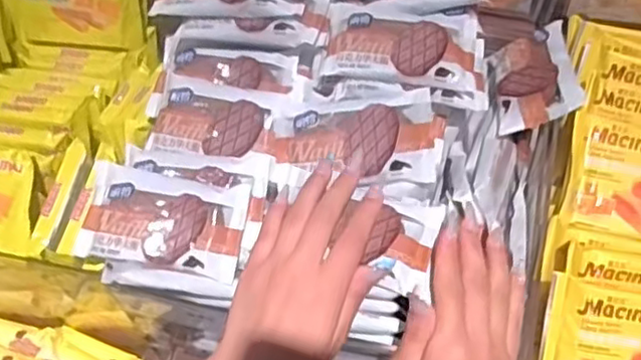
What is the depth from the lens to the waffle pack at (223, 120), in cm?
48.5
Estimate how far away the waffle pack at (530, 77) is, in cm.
53.4
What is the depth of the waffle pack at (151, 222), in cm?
45.7
